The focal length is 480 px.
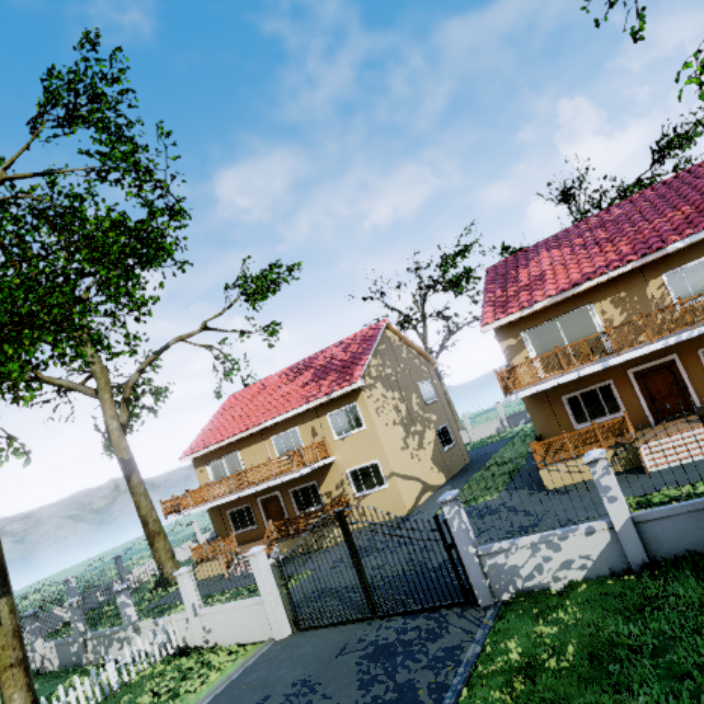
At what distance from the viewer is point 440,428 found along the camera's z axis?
96.8ft

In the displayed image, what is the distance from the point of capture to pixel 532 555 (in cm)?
1018

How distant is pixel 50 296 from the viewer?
49.9 ft

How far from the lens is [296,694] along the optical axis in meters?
10.2

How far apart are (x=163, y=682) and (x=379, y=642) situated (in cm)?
699

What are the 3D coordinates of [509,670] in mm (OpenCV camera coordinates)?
(2614, 5227, 7781)

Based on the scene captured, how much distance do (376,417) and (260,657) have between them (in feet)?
41.2

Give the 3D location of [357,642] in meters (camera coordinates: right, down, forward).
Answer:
(0.17, 6.85, 11.40)

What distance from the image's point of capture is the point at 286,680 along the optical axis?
11.0 m

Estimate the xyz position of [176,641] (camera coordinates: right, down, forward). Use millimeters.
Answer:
(-5540, 9257, 15917)

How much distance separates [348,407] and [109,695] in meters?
14.0

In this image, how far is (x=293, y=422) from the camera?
85.8 feet

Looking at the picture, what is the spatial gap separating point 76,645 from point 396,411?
16479 mm

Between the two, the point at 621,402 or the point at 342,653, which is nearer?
the point at 342,653

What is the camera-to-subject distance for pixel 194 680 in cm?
1319

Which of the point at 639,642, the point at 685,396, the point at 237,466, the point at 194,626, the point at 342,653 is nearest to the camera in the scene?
the point at 639,642

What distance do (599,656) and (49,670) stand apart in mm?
21868

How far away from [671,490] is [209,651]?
1440 cm

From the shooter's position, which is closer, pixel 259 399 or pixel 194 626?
pixel 194 626

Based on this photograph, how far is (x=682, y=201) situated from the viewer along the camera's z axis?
711 inches

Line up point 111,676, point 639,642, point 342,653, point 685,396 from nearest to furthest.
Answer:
point 639,642 < point 342,653 < point 111,676 < point 685,396

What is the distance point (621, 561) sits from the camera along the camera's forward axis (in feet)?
30.4

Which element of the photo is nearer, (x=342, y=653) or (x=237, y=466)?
(x=342, y=653)
